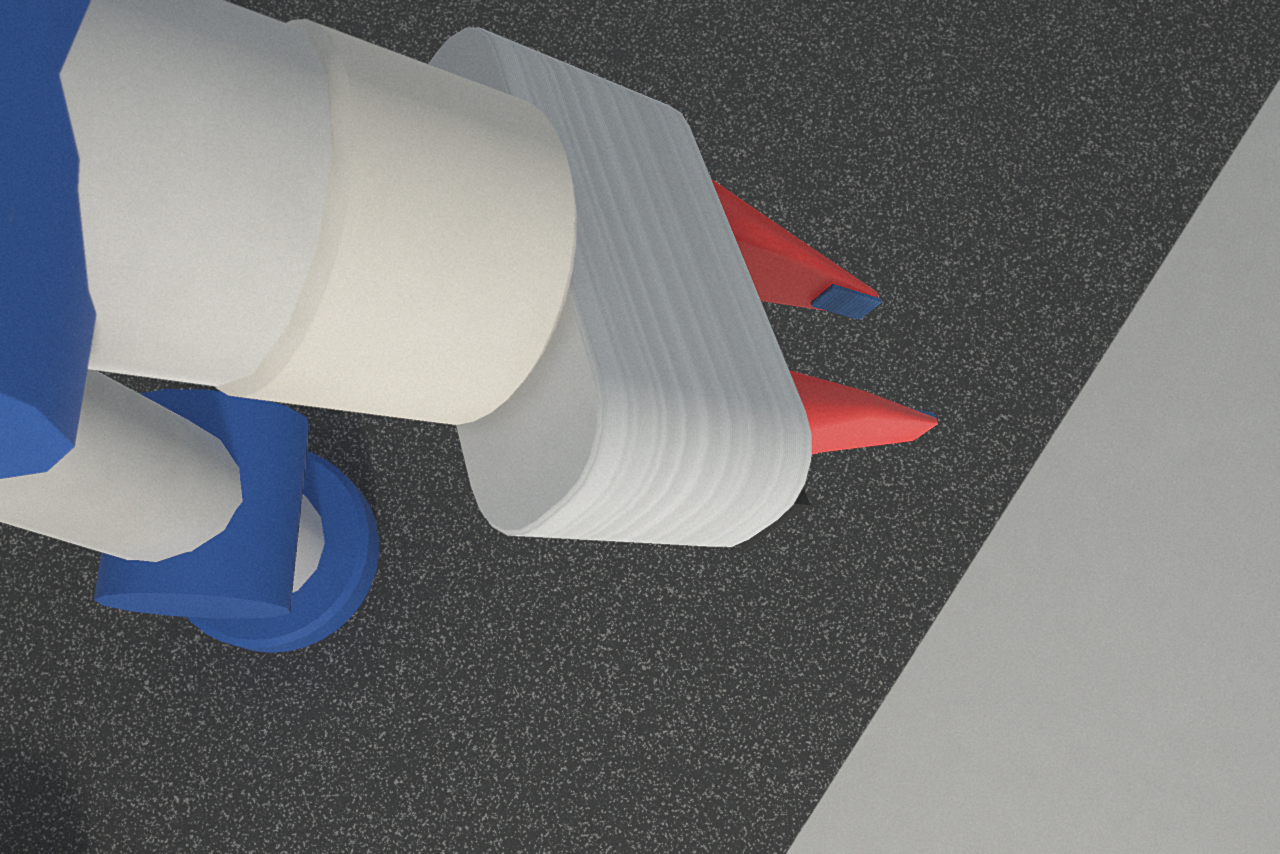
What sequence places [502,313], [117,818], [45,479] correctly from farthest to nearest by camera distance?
1. [117,818]
2. [45,479]
3. [502,313]

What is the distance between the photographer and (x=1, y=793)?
0.652m

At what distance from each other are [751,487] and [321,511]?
1.527ft

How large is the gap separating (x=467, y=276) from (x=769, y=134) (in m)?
0.599

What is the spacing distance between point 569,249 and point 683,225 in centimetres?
5.5

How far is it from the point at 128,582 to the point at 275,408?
0.105 metres

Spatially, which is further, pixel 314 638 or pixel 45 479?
pixel 314 638

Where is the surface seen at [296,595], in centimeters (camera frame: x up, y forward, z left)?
(-9.6, 64.9, 19.6)

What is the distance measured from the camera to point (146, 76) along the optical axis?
172 millimetres

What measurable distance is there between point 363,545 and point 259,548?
11.8cm

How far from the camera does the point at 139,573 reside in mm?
520

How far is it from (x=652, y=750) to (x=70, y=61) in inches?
21.78

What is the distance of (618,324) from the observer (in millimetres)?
232

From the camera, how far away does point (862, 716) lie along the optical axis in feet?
2.165

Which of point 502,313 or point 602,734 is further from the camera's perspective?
point 602,734

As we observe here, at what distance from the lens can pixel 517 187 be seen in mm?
216

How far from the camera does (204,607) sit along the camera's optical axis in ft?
1.842

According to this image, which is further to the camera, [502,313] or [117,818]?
[117,818]

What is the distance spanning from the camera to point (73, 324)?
16.9 cm

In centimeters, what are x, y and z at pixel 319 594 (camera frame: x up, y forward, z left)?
(-9.5, 64.9, 18.3)

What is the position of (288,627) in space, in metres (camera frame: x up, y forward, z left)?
(-0.113, 0.643, 0.199)

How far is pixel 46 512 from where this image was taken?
437mm

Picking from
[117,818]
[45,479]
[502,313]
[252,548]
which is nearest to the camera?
[502,313]
